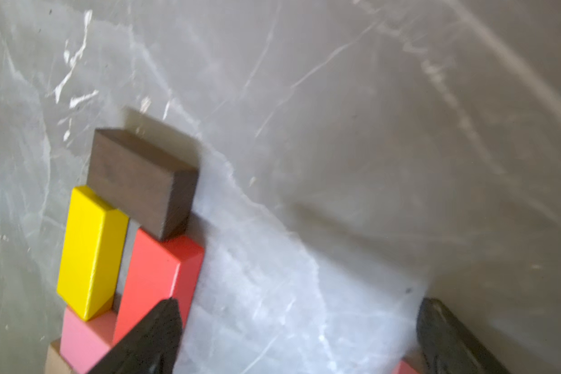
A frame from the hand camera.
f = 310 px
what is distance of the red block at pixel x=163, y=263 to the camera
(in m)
0.129

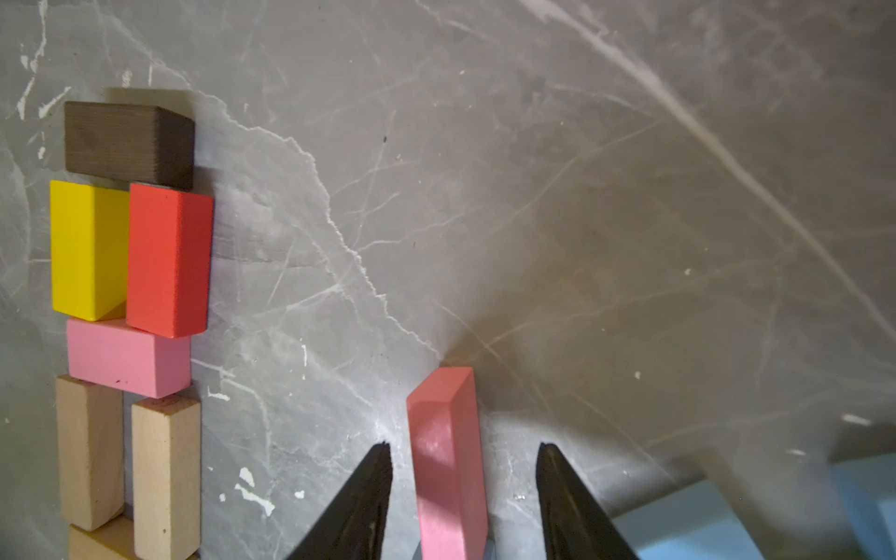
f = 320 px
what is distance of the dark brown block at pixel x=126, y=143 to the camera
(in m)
0.137

